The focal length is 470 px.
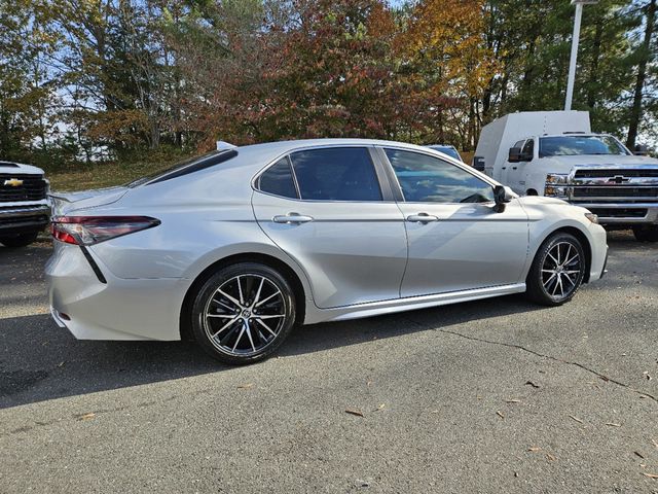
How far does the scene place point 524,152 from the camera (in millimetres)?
9453

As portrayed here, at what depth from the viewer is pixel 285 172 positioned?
3.57 metres

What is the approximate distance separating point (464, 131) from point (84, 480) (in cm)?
2587

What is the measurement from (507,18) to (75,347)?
991 inches

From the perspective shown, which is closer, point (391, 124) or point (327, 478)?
point (327, 478)

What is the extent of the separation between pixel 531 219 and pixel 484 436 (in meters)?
2.49

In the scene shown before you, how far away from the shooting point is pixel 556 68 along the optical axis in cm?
1923

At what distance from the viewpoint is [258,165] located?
351cm

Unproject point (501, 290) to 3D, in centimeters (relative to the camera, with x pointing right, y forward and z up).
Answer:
(160, 434, -41)

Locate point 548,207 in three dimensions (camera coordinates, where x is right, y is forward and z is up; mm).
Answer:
(2137, 4547, 385)

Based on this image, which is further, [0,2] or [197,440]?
[0,2]

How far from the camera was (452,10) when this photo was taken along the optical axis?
61.7ft

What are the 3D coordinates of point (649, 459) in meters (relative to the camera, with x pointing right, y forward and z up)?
(1.60, 2.33, -1.06)

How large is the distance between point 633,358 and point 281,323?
2.63 m

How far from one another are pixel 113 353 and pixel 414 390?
7.54 ft

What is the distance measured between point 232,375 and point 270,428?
29.7 inches

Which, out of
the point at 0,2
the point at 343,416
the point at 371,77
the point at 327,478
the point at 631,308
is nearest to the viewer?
the point at 327,478

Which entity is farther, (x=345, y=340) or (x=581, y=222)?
(x=581, y=222)

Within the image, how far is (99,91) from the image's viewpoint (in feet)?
75.9

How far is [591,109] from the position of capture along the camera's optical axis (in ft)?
57.1

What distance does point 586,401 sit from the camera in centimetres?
287

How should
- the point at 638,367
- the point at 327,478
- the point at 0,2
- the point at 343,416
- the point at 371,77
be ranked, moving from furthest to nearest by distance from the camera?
the point at 0,2
the point at 371,77
the point at 638,367
the point at 343,416
the point at 327,478

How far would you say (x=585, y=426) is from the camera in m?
2.62
